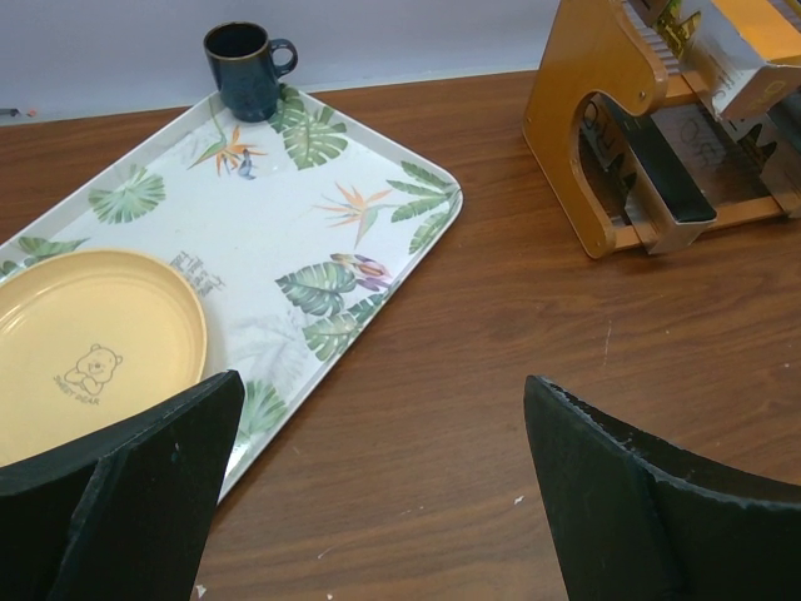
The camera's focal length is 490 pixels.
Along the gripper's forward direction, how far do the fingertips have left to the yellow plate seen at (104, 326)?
175 millimeters in the pointing direction.
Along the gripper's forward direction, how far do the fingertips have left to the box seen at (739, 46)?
250 millimeters in the pointing direction.
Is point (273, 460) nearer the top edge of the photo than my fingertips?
No.
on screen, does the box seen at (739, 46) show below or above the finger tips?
In the frame, the box seen at (739, 46) is above the finger tips.
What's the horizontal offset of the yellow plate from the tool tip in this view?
Roughly 243 millimeters to the left.
